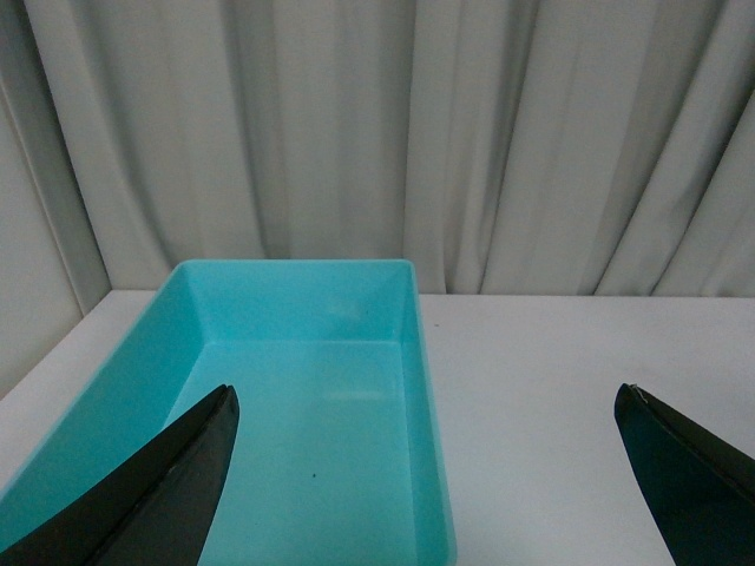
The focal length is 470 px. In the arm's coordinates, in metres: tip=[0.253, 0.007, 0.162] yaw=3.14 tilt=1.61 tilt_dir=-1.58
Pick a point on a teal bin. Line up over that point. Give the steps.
Teal bin: at (142, 354)
Going straight down, the gripper lands: below the picture
Error right in the picture: about -0.202 m
Error up in the picture: about 0.246 m
Picture right, in the arm's axes = (cos(yaw), sin(yaw)) = (cos(3.14), sin(3.14)) = (-1.000, 0.002)
Picture up, in the arm's axes = (-sin(yaw), cos(yaw)) = (-0.002, -1.000)
Move = error right * picture right + error up * picture up = -0.202 * (-1.000, 0.002) + 0.246 * (-0.002, -1.000) = (0.202, -0.246) m
Goal = tip + move = (0.253, 0.007) + (0.202, -0.246) = (0.455, -0.239) m
Length of the move = sqrt(0.202^2 + (-0.246)^2) = 0.318 m
Lined up before moving (within 0.02 m)? 0.318 >= 0.02, so no
